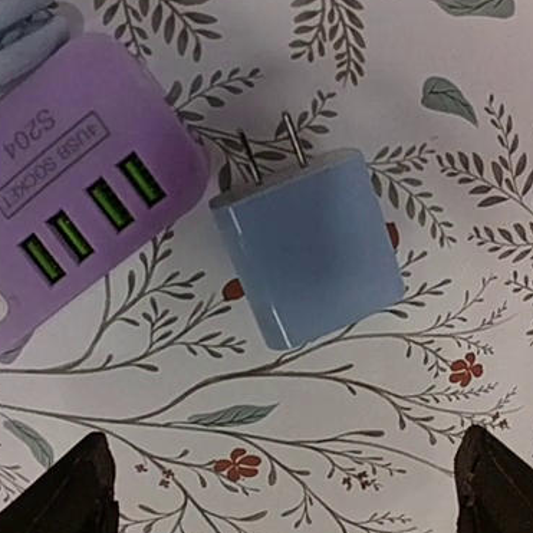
Seen from the camera, in which direction would pushing the purple power strip sideways never bring it nearer to the pale blue plug: left or right?
=> Left
To hold on to the purple power strip for as long as possible while panning, which way should the camera go, left or right?
=> Left
